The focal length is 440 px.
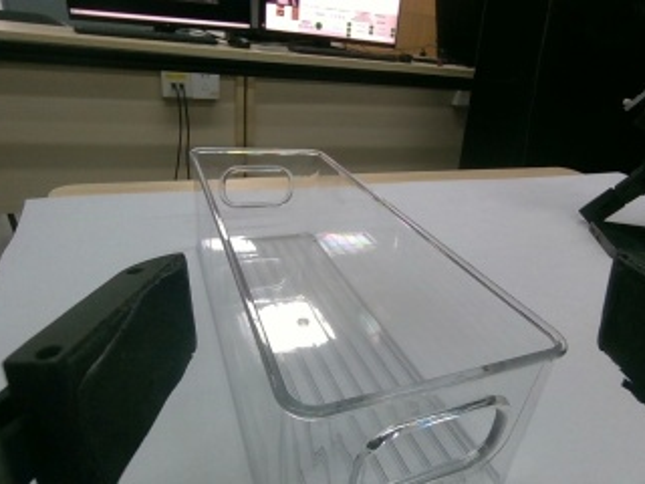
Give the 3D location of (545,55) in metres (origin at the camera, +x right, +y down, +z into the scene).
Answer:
(0.758, -0.635, 1.426)

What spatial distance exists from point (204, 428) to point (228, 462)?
2.1cm

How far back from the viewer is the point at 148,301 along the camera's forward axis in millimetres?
78

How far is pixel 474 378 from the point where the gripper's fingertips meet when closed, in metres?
0.047

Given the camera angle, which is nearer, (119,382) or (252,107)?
(119,382)

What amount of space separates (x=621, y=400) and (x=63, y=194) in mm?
522

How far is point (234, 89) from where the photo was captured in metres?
1.451

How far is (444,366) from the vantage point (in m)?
0.206

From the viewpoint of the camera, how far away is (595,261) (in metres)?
0.372

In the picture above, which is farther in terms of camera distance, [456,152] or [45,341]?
[456,152]

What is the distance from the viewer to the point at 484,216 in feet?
1.479

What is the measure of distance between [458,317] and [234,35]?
1.766 metres

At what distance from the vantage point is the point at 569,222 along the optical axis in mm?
454

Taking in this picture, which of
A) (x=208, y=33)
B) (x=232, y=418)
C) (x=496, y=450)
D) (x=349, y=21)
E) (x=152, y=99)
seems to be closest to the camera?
(x=496, y=450)

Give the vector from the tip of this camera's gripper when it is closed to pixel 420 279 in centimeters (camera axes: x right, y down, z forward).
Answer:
(3.1, 1.2, 10.6)

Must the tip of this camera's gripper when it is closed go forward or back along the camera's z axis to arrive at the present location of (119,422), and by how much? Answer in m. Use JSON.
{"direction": "back", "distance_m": 0.041}

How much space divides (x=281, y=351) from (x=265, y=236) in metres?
0.134

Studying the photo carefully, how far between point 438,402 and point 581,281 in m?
0.272

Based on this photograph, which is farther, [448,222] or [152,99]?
[152,99]

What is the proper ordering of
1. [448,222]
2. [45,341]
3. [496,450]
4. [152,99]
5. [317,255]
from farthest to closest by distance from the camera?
[152,99]
[448,222]
[317,255]
[496,450]
[45,341]

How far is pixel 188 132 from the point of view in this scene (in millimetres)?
1448

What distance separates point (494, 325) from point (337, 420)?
8.6cm

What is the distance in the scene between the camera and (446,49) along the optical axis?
227.5 cm

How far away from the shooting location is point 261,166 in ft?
1.077

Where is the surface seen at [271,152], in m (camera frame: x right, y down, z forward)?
(-0.037, -0.066, 0.325)

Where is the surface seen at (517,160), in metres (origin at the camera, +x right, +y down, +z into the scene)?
(0.739, -0.310, 1.605)

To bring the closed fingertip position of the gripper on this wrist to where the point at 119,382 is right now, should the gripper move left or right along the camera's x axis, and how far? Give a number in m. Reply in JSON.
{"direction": "left", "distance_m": 0.050}
